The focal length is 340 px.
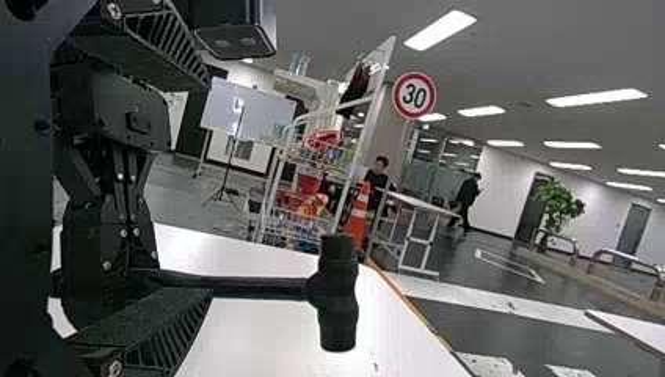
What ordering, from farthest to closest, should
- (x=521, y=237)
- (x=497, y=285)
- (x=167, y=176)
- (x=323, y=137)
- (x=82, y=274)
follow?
(x=521, y=237) > (x=167, y=176) > (x=497, y=285) > (x=323, y=137) > (x=82, y=274)

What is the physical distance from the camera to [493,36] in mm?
3638

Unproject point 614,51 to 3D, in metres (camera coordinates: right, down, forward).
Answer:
(2.674, -1.316, 3.272)

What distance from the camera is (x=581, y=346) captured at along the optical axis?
2774 mm

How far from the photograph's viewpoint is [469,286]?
365.9 centimetres

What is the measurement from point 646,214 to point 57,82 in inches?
332.80

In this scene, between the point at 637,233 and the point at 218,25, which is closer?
the point at 218,25

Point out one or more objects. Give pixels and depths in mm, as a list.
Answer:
- hammer (337,291): 204 mm

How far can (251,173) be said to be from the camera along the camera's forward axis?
247.82 inches

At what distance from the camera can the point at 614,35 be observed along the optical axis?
303.5cm

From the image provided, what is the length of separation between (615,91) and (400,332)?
4.912 meters

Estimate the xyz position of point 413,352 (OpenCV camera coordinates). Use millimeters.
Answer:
(101, 222, 455)

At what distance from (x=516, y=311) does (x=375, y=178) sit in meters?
2.047

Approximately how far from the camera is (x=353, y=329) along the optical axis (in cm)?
20.8

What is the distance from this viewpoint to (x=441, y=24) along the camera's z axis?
11.623 ft

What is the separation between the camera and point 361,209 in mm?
3489

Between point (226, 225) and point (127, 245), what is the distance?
338.9cm

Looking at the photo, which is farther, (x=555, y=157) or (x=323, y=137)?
(x=555, y=157)
